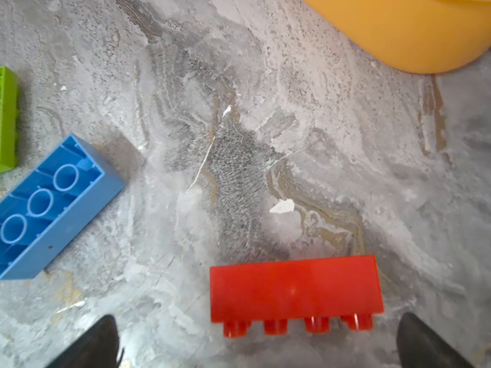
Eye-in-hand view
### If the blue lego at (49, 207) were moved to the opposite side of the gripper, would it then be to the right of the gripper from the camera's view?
yes

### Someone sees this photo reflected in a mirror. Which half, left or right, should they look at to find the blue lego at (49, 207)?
right

